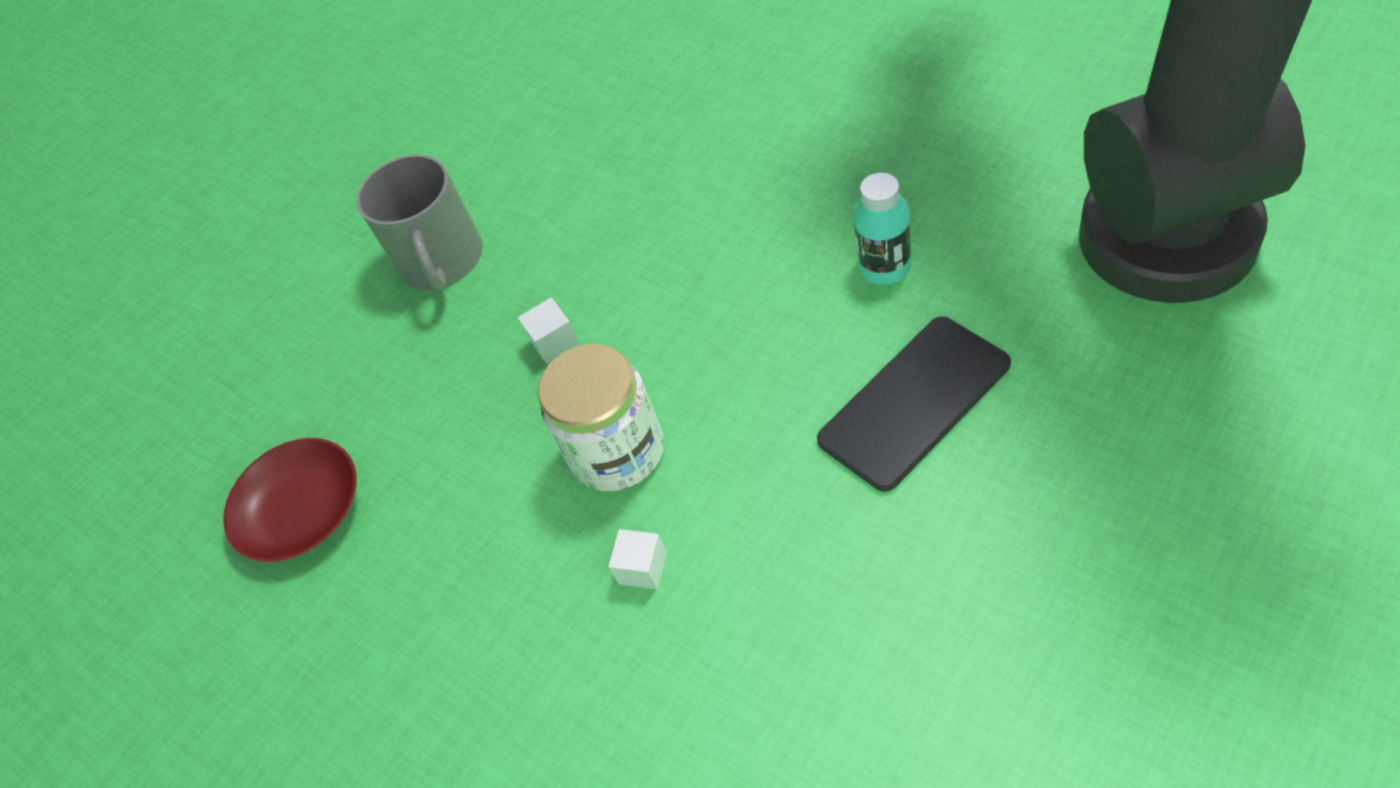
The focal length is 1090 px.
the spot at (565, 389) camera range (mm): 811
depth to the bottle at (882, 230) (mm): 884
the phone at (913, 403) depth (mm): 857
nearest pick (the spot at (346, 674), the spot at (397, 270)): spot at (346, 674)
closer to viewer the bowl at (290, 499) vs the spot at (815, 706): spot at (815, 706)
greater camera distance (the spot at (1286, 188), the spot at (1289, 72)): spot at (1289, 72)
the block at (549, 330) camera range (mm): 934
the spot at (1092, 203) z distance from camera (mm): 902
